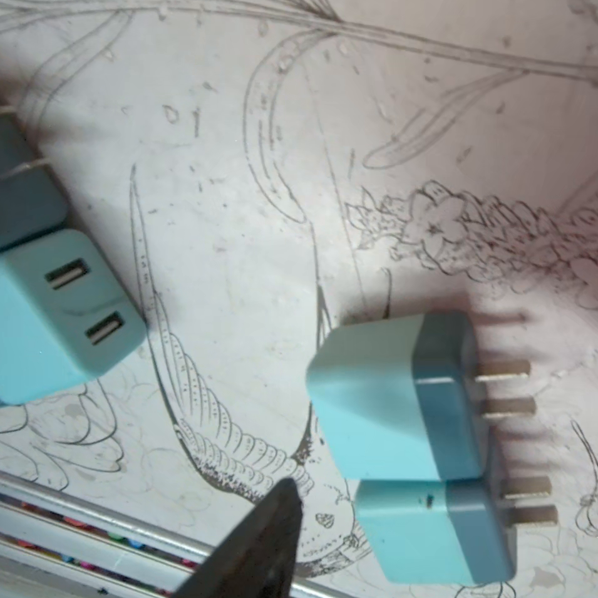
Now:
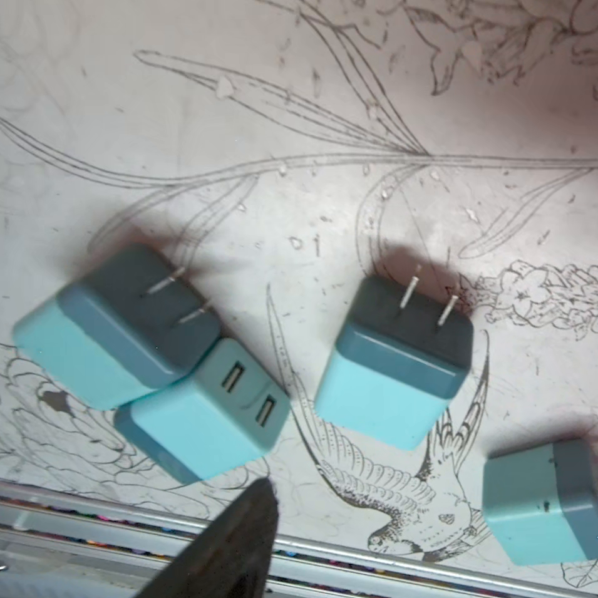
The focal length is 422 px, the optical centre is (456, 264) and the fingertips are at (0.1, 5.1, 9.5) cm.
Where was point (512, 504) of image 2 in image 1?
[388, 494]
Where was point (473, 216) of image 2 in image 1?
[384, 112]
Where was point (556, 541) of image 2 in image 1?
[437, 553]
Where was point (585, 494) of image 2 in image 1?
[478, 492]
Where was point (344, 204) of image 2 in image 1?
[233, 70]
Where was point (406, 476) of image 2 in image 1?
[281, 455]
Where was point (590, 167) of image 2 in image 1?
[525, 69]
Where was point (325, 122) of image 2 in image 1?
out of view
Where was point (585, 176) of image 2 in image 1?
[517, 81]
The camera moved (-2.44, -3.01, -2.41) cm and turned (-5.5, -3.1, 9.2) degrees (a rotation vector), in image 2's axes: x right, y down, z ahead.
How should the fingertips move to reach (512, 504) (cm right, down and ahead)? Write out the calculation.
Same point in image 1: (388, 494)
Lens distortion: small
Corrected for the turn = (388, 494) rotated by (5.5, 3.1, -9.2) degrees = (446, 449)
Disparity in x = 446 - 512 = -66 px
Pixels from centre = 446 - 456 = -10 px
Depth = (focal length * move right - pixels from centre * move ahead) / disparity = (422 * (-2.44) - (-10) * (-2.41)) / (-66) = (-1029.68 - 24.1) / (-66) = -1053.78 / (-66) = 16.0 cm
Right of the camera ≈ 2.1 cm
Down from the camera ≈ 8.5 cm
From the fingertips = (right, down, depth) - fingertips = (2.1, 8.5, 16.0) - (0.1, 5.1, 9.5) = (2.0, 3.4, 6.5) cm
Would the fingertips close on that exact spot? no
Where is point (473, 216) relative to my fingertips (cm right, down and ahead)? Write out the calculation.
Same point in image 1: (384, 112)
Lens distortion: small
Corrected for the turn = (384, 112) rotated by (5.5, 3.1, -9.2) degrees = (378, 79)
Disparity in y = 79 - 216 = -137 px
Pixels from centre = 79 - 264 = -185 px
Depth = (focal length * move down - pixels from centre * move ahead) / disparity = (422 * (-3.01) - (-185) * (-2.41)) / (-137) = (-1270.22 - 445.85) / (-137) = -1716.07 / (-137) = 12.5 cm
Right of the camera = (x - centre x) * depth / focal length = (473 - 456) * 12.5 / 422 = 0.5 cm
Down from the camera = (y - centre y) * depth / focal length = (216 - 264) * 12.5 / 422 = -1.4 cm
From the fingertips = (right, down, depth) - fingertips = (0.5, -1.4, 12.5) - (0.1, 5.1, 9.5) = (0.4, -6.5, 3.0) cm
Would the fingertips close on that exact spot? no
